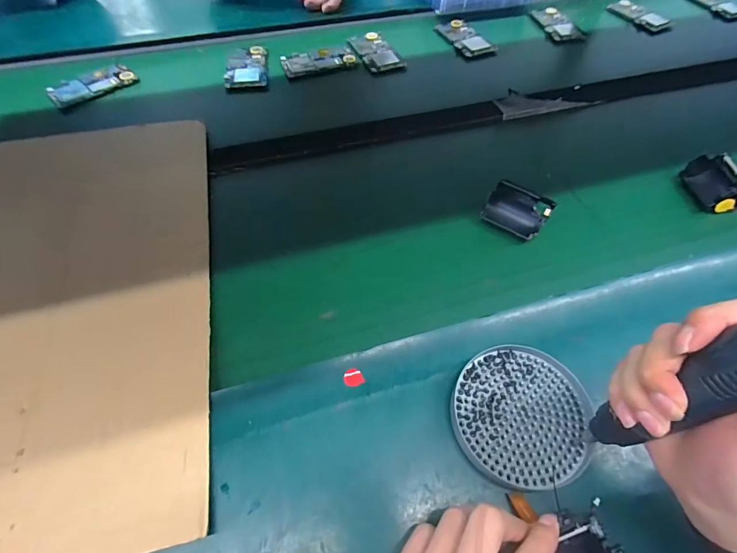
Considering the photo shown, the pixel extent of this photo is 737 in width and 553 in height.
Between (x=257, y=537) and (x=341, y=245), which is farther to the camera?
(x=341, y=245)

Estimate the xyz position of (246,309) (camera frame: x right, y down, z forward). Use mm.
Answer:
(-125, 34, 404)

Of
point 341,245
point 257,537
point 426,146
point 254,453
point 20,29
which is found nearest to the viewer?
point 257,537

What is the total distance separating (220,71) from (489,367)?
606 mm

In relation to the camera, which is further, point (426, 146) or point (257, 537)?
point (426, 146)

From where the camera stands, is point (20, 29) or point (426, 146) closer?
point (426, 146)

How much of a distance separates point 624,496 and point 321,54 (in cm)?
71.3

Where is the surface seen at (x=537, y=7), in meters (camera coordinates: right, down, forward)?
(0.334, -0.531, 0.783)

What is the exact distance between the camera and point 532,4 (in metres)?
0.780

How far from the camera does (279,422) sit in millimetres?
338

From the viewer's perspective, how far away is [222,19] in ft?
3.074

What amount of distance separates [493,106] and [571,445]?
1.591 ft

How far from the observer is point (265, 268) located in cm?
43.3

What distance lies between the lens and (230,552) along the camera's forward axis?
29.0 centimetres

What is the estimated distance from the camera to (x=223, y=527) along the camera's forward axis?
29.7 centimetres

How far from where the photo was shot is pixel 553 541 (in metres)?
0.257

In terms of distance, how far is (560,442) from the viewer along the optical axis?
12.81 inches

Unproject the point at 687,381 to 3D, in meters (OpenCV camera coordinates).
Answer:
(0.180, 0.059, 0.224)

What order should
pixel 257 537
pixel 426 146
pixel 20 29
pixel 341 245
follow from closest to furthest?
pixel 257 537
pixel 341 245
pixel 426 146
pixel 20 29

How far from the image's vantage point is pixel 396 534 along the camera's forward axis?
0.301m

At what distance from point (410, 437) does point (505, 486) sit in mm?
81

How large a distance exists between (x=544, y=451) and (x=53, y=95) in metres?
0.764
